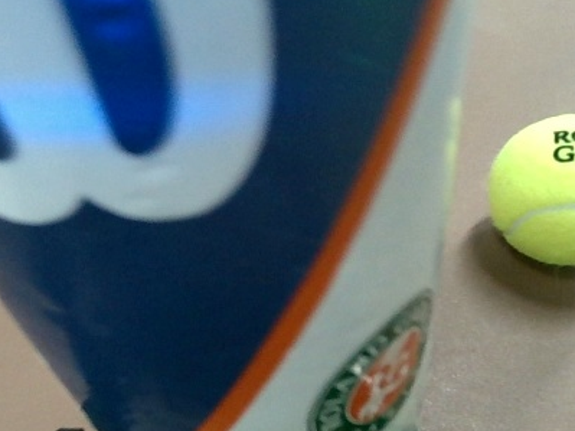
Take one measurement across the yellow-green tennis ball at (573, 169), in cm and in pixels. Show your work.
Actual size ≈ 6.3 cm
Edges: (573, 114), (573, 264)
Size in the image = 264 − 114 = 150 px
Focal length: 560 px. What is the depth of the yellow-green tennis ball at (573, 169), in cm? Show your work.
Depth = focal length × actual size ÷ size in the image = 560 × 6.3 ÷ 150 = 23.5 cm
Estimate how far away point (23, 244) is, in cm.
7.1
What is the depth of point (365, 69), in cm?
6.2
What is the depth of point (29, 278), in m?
0.076
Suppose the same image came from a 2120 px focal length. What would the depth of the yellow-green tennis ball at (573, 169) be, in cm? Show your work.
Depth = focal length × actual size ÷ size in the image = 2120 × 6.3 ÷ 150 = 89.0 cm
